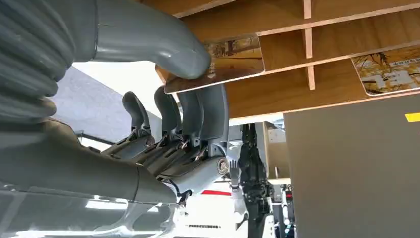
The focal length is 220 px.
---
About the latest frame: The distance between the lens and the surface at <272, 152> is 259.1 centimeters.
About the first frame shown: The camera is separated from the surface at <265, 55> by 15.2 centimeters.
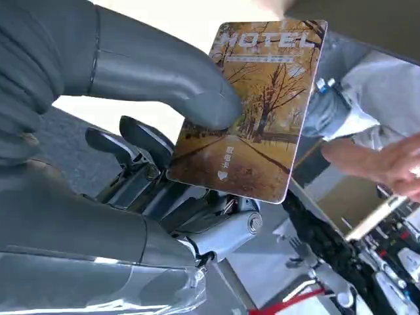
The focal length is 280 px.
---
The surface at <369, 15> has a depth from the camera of 29.0 centimeters.
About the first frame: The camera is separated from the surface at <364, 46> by 12.9 centimeters.
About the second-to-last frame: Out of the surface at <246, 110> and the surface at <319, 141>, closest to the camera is the surface at <246, 110>.
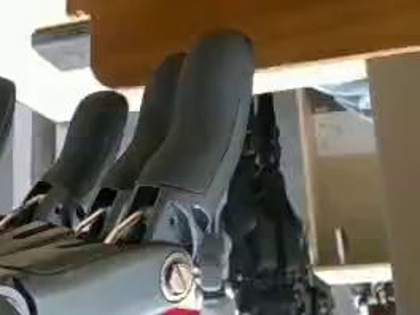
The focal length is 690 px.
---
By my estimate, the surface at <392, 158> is 31.0 centimeters from the camera.
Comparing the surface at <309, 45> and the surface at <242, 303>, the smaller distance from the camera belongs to the surface at <309, 45>.
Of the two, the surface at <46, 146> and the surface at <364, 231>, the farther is the surface at <364, 231>.
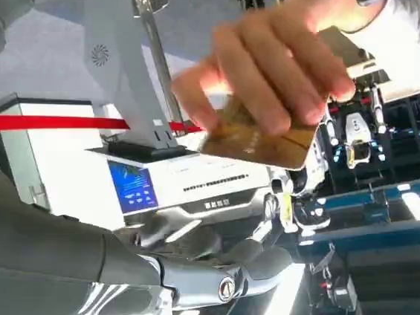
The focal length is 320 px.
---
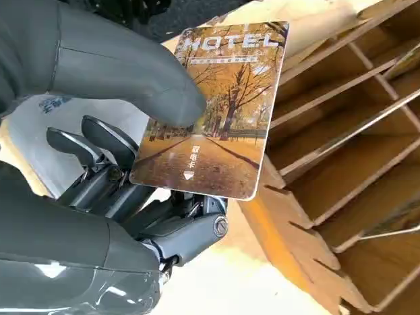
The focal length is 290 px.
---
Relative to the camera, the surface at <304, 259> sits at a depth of 21.6 centimeters.
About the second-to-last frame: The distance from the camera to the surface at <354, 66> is 229.1 centimeters.
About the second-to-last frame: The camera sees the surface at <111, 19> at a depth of 135.0 centimeters.
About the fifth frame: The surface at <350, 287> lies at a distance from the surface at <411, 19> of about 24.0 centimeters.
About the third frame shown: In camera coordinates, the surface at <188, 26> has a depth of 18.1 centimeters.
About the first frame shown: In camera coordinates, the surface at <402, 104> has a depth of 27.3 centimeters.
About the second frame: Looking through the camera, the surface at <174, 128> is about 47.5 centimeters away.
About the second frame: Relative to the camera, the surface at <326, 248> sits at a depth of 175.7 centimeters.
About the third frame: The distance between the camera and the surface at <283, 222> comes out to 212.2 centimeters.
